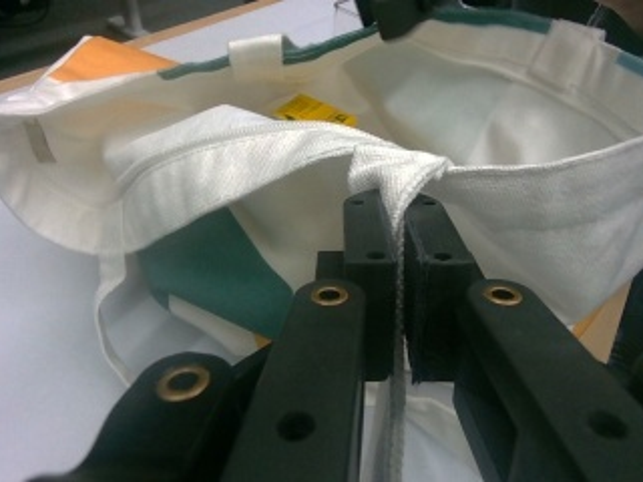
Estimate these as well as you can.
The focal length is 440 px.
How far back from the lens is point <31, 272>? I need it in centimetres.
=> 29.5
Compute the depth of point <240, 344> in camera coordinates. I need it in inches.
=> 9.9
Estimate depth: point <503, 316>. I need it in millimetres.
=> 66
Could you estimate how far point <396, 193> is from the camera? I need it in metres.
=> 0.103
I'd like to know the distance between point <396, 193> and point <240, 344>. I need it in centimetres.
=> 17.6
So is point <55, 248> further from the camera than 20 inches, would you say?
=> no
